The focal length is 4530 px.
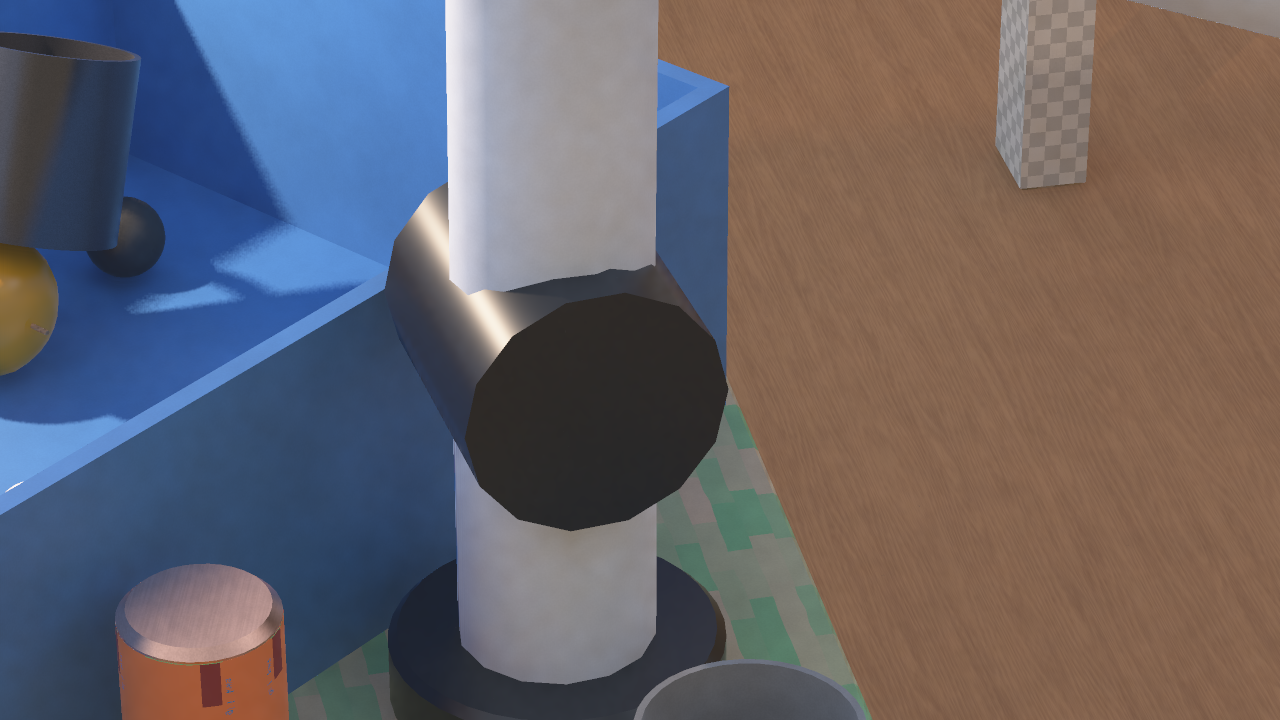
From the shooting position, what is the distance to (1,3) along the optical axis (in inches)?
87.67

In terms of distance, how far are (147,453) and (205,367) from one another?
13.87 inches

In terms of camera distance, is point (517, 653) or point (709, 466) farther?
point (709, 466)

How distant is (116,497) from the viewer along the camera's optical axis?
70.85 inches

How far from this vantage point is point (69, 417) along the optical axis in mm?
2118

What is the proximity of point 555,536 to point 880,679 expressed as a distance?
4.861 feet

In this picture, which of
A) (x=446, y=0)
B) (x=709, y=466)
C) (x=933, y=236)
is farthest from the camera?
(x=933, y=236)

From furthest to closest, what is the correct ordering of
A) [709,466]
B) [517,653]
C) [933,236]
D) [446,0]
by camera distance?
1. [933,236]
2. [709,466]
3. [517,653]
4. [446,0]

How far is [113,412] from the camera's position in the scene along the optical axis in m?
2.12

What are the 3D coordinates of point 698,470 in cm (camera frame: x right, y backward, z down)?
(2.7, -208.5, 5.1)

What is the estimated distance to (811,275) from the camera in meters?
3.79

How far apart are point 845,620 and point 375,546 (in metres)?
1.45

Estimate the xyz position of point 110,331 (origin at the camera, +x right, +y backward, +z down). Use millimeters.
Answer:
(-255, -2184, -14)

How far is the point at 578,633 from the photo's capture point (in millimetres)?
1871

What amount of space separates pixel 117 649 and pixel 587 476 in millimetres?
198

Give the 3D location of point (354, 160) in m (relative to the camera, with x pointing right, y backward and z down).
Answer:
(-0.140, -2.219, -0.098)

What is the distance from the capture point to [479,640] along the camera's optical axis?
74.37 inches

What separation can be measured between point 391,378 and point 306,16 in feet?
1.10

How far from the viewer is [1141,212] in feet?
12.74

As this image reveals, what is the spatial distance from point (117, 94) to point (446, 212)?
31.2 cm

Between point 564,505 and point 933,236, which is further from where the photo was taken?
point 933,236

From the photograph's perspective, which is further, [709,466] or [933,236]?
[933,236]

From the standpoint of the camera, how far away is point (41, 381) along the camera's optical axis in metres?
2.15
